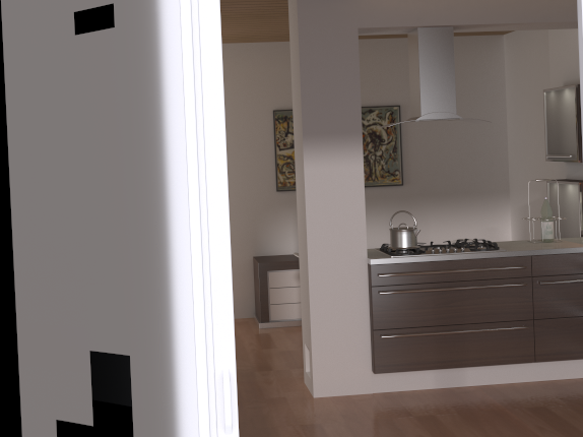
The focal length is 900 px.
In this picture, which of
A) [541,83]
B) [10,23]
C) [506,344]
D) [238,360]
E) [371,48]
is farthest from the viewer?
[371,48]

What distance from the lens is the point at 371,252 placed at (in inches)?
249

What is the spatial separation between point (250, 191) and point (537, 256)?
3450 mm

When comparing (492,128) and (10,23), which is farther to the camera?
(492,128)

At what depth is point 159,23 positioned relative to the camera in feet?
7.74

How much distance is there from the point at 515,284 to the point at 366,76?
347 centimetres

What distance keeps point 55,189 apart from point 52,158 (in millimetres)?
83

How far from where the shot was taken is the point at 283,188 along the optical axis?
8.87 m

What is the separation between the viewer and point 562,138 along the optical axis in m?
7.22

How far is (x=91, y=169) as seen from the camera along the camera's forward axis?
2.36m

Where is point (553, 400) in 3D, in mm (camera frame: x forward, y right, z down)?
(5799, 1640, 1140)

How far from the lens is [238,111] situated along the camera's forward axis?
8766 mm

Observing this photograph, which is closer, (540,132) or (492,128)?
(540,132)

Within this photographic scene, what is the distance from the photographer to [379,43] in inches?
351

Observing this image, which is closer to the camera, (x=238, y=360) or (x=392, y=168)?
(x=238, y=360)

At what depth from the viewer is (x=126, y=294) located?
2.40 meters

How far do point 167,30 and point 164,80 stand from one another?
0.13 metres

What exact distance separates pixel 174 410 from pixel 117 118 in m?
0.79

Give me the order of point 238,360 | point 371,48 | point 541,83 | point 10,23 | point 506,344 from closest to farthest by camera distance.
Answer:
1. point 10,23
2. point 506,344
3. point 238,360
4. point 541,83
5. point 371,48

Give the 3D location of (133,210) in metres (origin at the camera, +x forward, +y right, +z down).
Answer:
(2.39, -0.42, -0.02)

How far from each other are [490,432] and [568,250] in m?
1.54

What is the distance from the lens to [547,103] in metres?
7.43

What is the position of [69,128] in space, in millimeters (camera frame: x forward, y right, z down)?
(2347, -585, -237)
